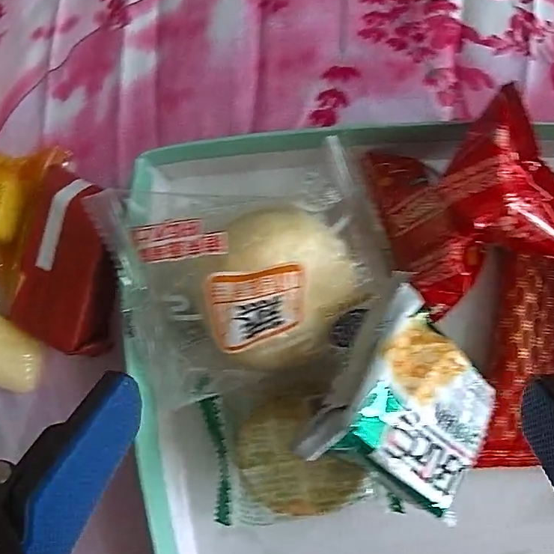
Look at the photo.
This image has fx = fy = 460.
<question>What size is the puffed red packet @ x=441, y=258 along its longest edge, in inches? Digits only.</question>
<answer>2.6</answer>
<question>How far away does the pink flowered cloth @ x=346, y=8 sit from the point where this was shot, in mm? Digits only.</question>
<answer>213</answer>
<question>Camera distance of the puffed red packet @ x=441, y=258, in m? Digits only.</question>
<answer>0.158</answer>
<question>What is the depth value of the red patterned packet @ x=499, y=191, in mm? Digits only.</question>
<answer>143</answer>
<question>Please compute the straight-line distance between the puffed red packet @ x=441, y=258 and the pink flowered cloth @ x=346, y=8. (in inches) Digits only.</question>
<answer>5.5</answer>
